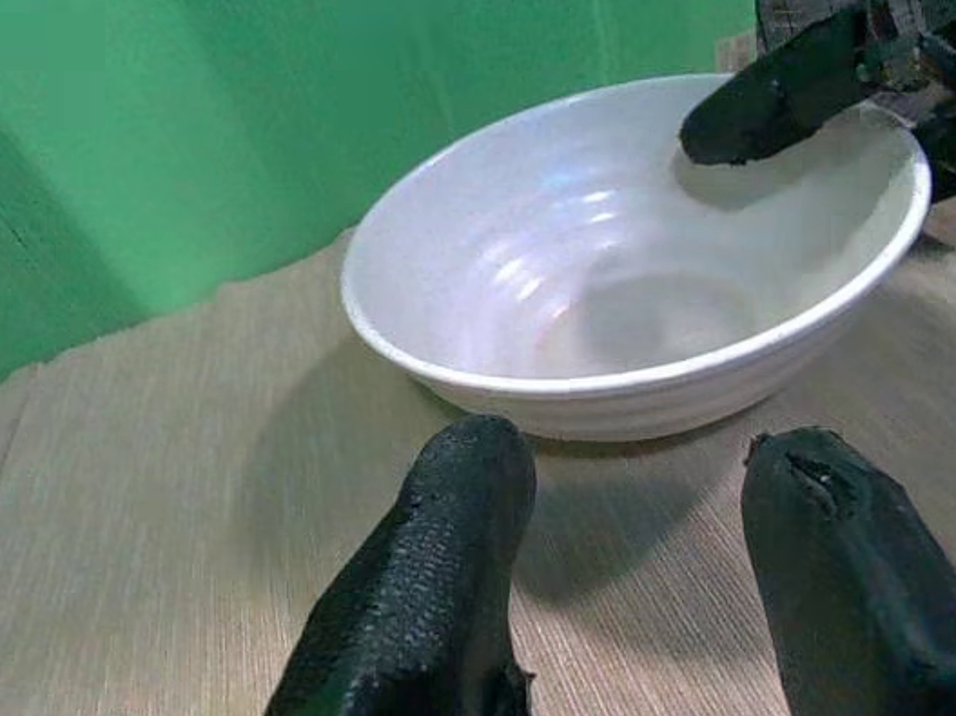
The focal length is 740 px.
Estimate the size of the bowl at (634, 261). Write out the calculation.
True size ≈ 15.0 cm
Edges: (359, 338), (930, 180)
Apparent size = sqrt((930 - 359)^2 + (338 - 180)^2) = 592 px
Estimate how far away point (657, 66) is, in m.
0.374
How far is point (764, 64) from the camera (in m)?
0.215
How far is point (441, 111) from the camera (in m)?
0.348
